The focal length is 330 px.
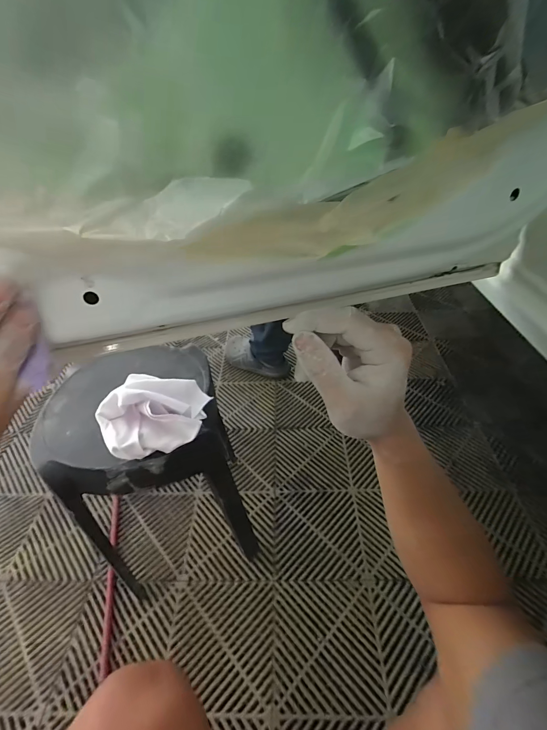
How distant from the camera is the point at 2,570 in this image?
76.6 cm

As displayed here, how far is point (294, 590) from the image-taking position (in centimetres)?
70.8

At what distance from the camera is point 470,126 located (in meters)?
0.160

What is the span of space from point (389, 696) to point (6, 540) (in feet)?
2.964

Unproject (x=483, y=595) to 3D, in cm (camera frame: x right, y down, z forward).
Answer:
(19.3, 21.2, 30.7)

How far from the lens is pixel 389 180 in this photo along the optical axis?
0.181m

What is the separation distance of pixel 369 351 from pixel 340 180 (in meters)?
0.110

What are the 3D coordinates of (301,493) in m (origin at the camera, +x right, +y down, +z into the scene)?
(0.075, 0.337, 0.876)

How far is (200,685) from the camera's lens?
23.75 inches

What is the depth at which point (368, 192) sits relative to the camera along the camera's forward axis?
0.183 m

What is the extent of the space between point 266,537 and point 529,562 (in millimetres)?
574

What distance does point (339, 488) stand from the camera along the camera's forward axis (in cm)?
87.1

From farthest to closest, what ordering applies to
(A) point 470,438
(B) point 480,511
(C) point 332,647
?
(A) point 470,438
(B) point 480,511
(C) point 332,647

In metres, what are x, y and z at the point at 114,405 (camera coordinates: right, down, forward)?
(-0.209, 0.053, 0.439)

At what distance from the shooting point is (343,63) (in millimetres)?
140

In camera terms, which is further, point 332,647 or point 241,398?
point 241,398

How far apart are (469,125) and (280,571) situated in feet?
2.686

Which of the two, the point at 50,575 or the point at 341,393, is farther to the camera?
the point at 50,575

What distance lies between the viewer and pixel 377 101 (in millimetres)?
151

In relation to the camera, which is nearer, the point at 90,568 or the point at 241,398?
the point at 90,568

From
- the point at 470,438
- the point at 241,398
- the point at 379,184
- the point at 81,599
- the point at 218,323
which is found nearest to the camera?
the point at 379,184

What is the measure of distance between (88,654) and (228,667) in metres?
0.275

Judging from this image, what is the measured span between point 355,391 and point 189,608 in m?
0.712
